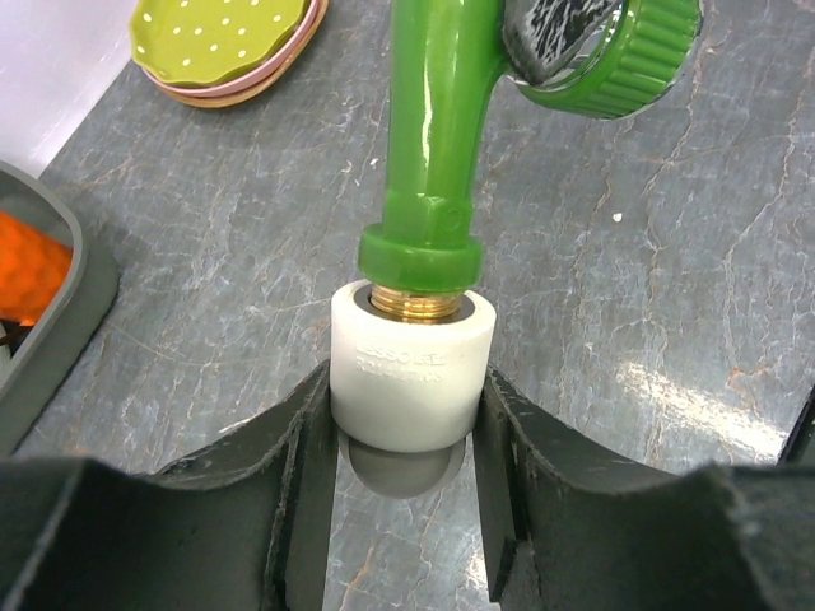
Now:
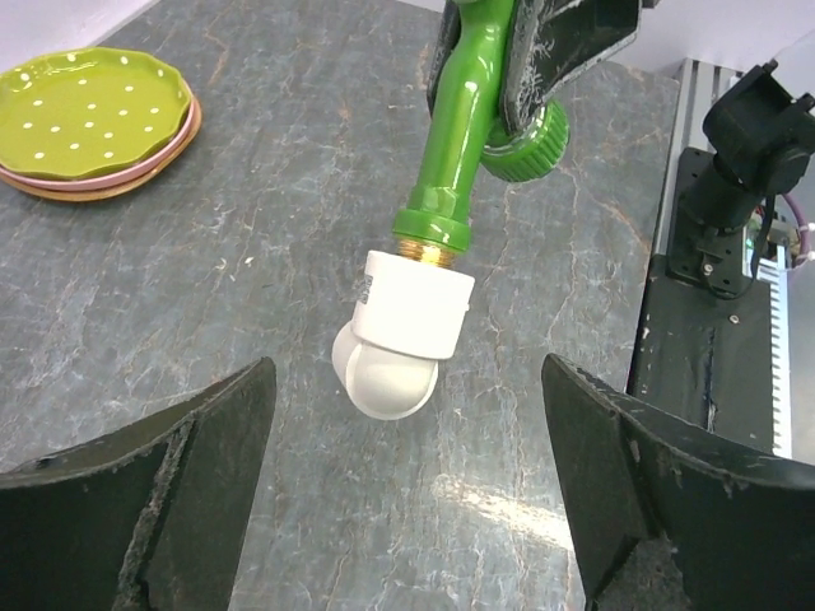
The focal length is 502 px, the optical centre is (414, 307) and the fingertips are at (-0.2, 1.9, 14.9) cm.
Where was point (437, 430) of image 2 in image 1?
[561, 366]
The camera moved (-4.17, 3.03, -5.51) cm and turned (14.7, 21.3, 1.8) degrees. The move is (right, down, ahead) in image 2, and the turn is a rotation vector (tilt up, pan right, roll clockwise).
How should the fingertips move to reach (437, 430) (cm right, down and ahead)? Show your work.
Same point in image 1: (561, 366)
Lens distortion: small
Corrected for the turn = (561, 366) rotated by (-14.7, -21.3, -1.8) degrees = (376, 498)
Shift in y = 498 - 430 = 68 px
Pixels from centre = 498 - 307 = 191 px
Depth = (focal length * move down - pixels from centre * move ahead) / shift = (502 * 3.03 - 191 * (-5.51)) / 68 = (1521.06 - (-1052.41)) / 68 = 2573.47 / 68 = 37.8 cm
Right of the camera = (x - centre x) * depth / focal length = (437 - 414) * 37.8 / 502 = 1.7 cm
Down from the camera = (y - centre y) * depth / focal length = (430 - 307) * 37.8 / 502 = 9.3 cm
From the fingertips = (right, down, depth) - fingertips = (1.7, 9.3, 37.8) - (-0.2, 1.9, 14.9) = (1.9, 7.4, 22.9) cm
Would the fingertips close on that exact spot? no
